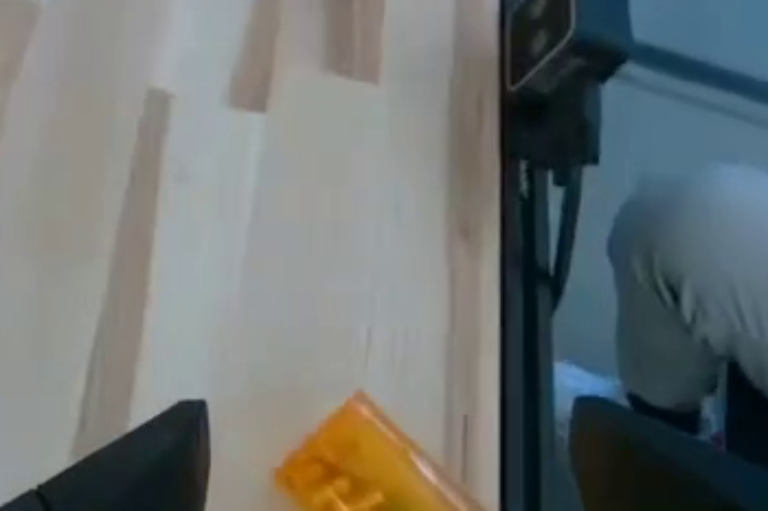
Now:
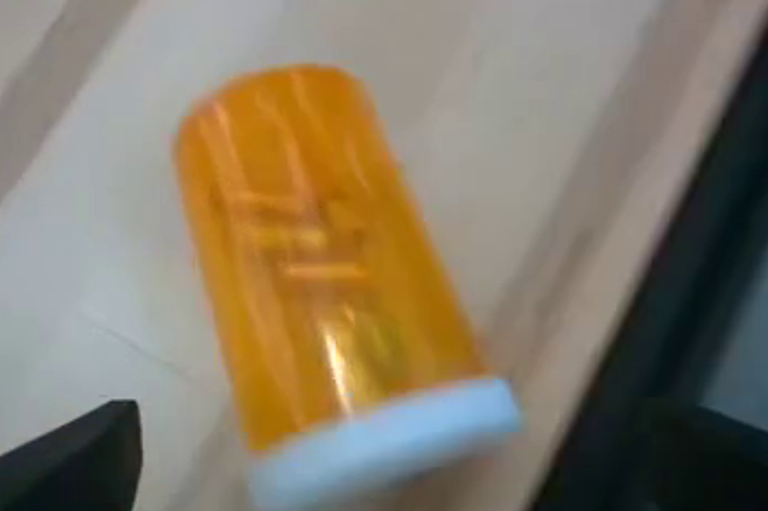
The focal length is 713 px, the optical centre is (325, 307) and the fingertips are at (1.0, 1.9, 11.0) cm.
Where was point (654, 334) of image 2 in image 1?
[520, 460]
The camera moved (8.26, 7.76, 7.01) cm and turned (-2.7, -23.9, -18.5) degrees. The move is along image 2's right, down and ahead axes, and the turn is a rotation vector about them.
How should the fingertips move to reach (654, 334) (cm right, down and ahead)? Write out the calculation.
In image 1: (520, 460)
Lens distortion: small
Corrected for the turn = (520, 460) rotated by (2.7, 23.9, 18.5) degrees = (821, 574)
Parallax in y = 574 - 334 = 240 px
Pixels from centre = 574 - 307 = 267 px
Depth = (focal length × move down - pixels from centre × move ahead) / parallax = (713 × 7.76 - 267 × 7.01) / 240 = (5532.88 - 1871.67) / 240 = 3661.21 / 240 = 15.3 cm
Right of the camera = (x - centre x) × depth / focal length = (654 - 325) × 15.3 / 713 = 7.1 cm
Down from the camera = (y - centre y) × depth / focal length = (334 - 307) × 15.3 / 713 = 0.6 cm
From the fingertips = (right, down, depth) - fingertips = (7.1, 0.6, 15.3) - (1.0, 1.9, 11.0) = (6.1, -1.3, 4.3) cm
Between the fingers? no
